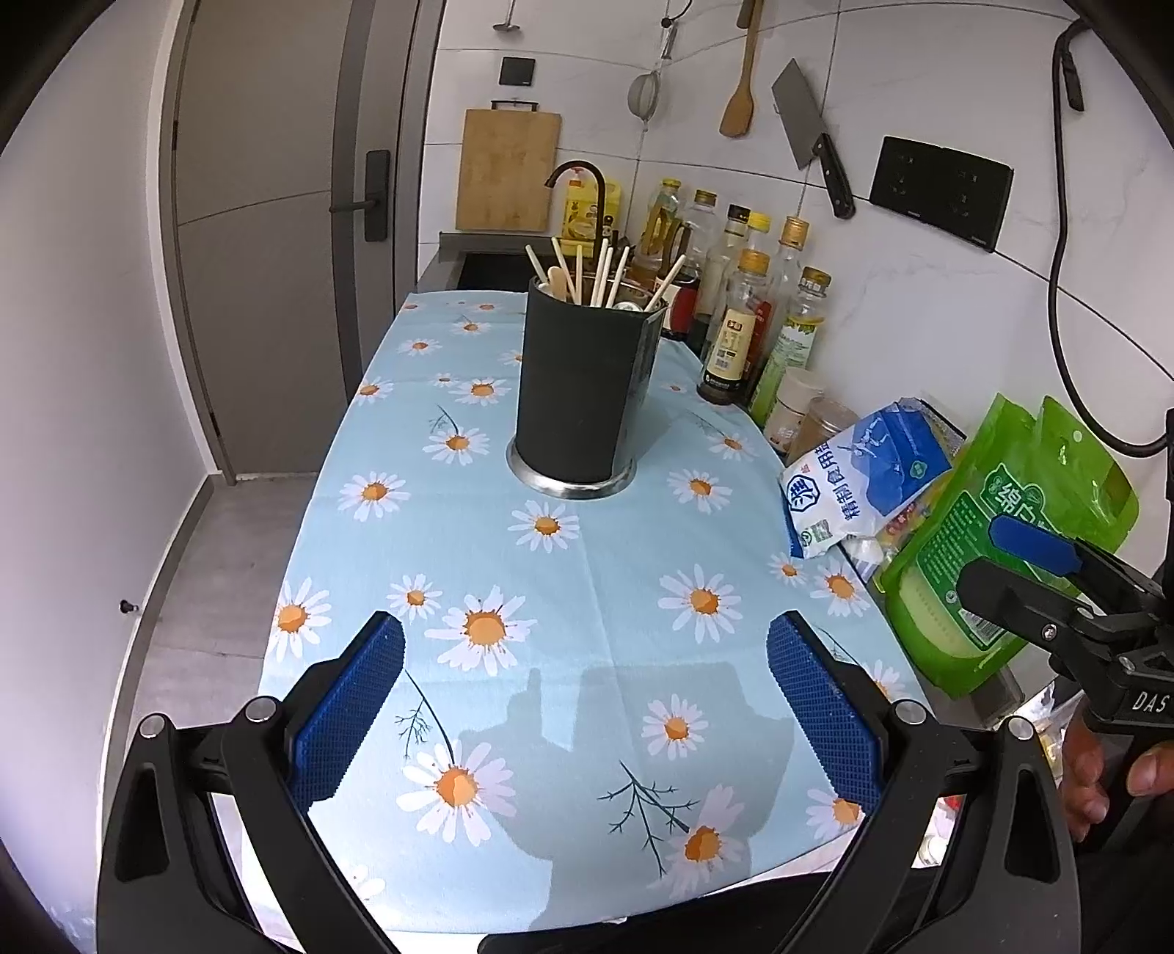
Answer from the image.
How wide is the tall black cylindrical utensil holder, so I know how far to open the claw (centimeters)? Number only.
9.5

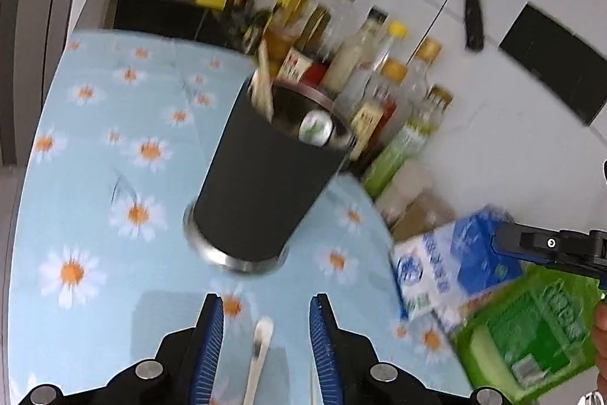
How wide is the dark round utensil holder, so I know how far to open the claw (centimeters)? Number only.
9.4

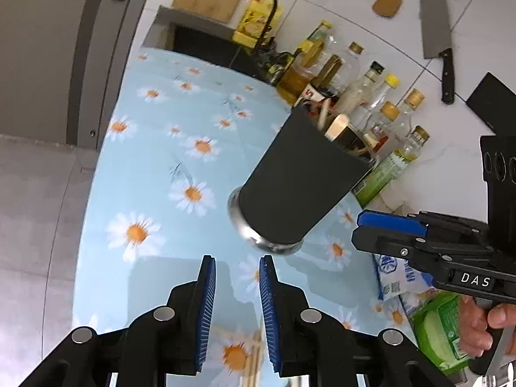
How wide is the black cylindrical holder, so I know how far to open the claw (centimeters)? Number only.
9.8

